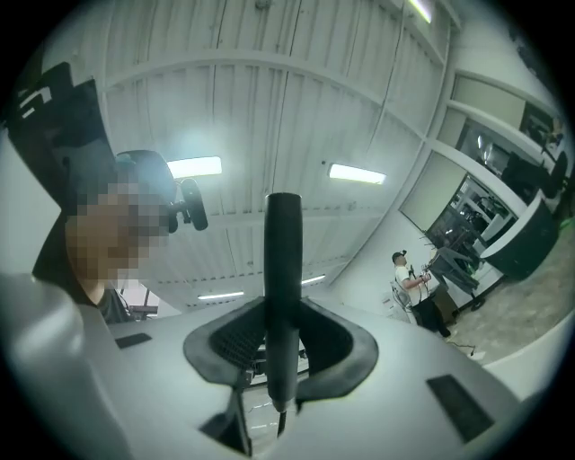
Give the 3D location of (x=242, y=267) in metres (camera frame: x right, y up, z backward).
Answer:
(-0.930, -0.752, -2.730)

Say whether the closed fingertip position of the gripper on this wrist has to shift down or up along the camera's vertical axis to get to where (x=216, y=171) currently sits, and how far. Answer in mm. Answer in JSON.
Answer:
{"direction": "up", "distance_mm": 598}

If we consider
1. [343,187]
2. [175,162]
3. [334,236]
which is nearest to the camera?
[175,162]

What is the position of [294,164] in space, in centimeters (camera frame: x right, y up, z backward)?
(9.6, 81.5, -155.2)

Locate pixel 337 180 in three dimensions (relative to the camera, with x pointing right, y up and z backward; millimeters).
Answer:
(761, 769, -1881)

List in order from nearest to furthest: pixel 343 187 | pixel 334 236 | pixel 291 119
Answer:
pixel 291 119, pixel 343 187, pixel 334 236

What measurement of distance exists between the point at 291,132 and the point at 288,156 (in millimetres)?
275

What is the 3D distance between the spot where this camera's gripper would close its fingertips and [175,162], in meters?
1.400

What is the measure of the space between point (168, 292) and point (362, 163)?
5.022 meters

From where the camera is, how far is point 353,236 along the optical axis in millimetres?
3183

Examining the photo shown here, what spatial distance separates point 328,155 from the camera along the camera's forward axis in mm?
1576

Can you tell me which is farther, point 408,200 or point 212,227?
point 408,200

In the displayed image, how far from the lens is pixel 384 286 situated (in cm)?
271.6

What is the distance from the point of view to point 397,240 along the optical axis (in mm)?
2460

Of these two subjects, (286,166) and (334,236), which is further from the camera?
(334,236)

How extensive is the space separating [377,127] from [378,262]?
2.902 meters

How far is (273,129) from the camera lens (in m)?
1.206

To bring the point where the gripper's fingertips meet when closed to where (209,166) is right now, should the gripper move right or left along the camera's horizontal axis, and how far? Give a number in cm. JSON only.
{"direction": "left", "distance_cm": 66.9}

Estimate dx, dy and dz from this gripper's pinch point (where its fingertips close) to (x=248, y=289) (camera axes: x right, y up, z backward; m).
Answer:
(-1.067, -1.596, -3.493)

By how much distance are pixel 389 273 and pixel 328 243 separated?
1.627 metres

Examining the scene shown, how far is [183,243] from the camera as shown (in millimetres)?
1858

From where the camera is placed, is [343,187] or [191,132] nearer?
[191,132]

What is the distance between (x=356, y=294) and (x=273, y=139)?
428.3 centimetres

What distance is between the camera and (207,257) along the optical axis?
88.09 inches

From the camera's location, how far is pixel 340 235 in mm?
2951

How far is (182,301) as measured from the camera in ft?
10.456

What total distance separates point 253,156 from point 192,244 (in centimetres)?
165.1
